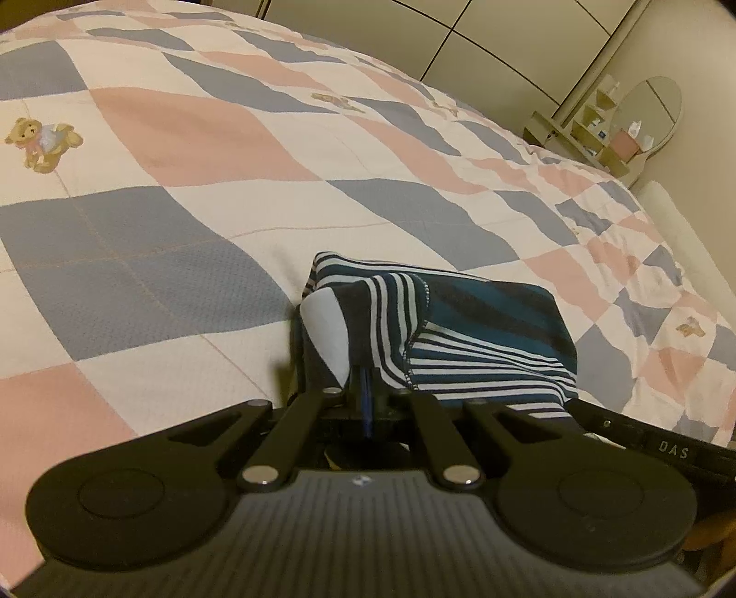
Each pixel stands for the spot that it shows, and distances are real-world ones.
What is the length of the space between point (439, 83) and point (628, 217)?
124.3 centimetres

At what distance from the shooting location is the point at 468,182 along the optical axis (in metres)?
0.43

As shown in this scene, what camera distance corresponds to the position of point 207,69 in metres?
0.31

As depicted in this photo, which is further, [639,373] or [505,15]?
[505,15]

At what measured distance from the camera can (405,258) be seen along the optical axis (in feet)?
0.86

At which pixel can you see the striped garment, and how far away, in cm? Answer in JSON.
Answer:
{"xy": [478, 340], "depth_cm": 17.9}

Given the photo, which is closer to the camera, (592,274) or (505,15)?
(592,274)

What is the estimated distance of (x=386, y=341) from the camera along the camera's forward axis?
0.14m

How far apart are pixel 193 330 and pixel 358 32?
1684 millimetres

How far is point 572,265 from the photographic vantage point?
43.3 cm

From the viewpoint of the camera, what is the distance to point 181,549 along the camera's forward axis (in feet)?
0.13

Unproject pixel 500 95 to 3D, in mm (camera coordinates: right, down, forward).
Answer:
(735, -1072, 1532)

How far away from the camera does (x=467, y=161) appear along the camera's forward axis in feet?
1.63

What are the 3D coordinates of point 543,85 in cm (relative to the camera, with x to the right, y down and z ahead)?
(99.1, -116.1, 146.2)

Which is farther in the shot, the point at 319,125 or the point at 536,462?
the point at 319,125

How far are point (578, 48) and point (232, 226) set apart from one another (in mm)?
2110

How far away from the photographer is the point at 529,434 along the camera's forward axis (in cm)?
8.2

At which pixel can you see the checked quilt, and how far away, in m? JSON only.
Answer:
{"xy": [183, 221], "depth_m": 0.190}

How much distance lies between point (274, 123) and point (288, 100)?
0.08 metres
